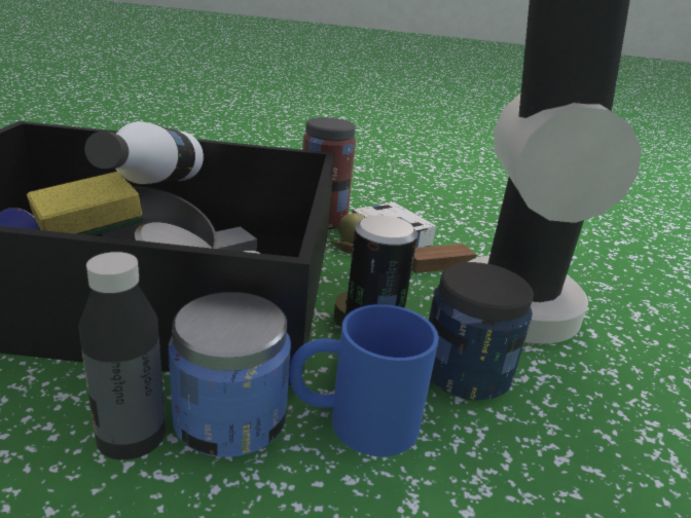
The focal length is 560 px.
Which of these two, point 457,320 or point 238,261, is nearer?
point 238,261

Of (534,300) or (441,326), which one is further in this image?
(534,300)

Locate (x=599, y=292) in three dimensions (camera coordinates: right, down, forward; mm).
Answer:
(310, 41, 687)

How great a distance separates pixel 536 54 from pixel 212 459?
0.43 meters

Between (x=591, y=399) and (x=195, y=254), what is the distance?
0.37 meters

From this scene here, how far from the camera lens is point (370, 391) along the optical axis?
0.39m

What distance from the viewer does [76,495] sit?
1.187 ft

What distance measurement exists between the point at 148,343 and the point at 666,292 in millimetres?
630

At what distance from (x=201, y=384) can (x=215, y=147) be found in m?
0.39

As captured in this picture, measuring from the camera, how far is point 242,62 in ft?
6.60

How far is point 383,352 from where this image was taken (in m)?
0.46

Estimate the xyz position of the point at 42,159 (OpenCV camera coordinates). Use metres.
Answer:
(-0.388, -0.127, 0.702)

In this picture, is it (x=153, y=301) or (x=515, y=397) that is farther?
(x=515, y=397)

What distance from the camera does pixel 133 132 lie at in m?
0.51

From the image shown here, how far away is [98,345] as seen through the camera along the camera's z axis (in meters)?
0.35

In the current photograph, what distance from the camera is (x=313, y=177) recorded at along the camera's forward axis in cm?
69.7

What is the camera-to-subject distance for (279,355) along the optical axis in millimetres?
389
